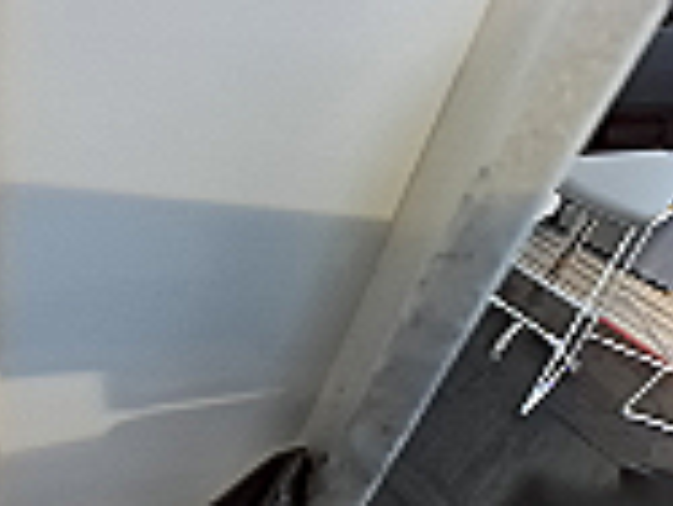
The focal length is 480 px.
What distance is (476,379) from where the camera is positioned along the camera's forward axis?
1.700m

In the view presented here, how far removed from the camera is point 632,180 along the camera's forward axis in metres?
1.326

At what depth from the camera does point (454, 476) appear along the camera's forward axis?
1.304m

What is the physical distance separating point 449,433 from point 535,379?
0.565m

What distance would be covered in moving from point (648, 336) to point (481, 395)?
4.567 ft

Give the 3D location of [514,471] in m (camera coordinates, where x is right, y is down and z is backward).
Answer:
(0.529, 0.650, -1.381)

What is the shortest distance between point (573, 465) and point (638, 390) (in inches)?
29.47

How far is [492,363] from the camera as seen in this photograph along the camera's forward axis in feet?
5.932

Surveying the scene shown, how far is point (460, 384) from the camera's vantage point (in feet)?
5.374

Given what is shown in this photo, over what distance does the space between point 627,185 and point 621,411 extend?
98.4cm

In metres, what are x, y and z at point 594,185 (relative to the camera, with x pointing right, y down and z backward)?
(0.778, -0.203, -1.404)

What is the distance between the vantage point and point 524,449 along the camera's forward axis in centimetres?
147.5

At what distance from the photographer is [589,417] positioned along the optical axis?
1.711m

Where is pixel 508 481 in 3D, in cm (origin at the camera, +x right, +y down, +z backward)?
(49.9, 66.3, -134.3)

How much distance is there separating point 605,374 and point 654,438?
0.338 meters

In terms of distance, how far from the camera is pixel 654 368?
2187 mm

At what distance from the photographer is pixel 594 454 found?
5.083ft
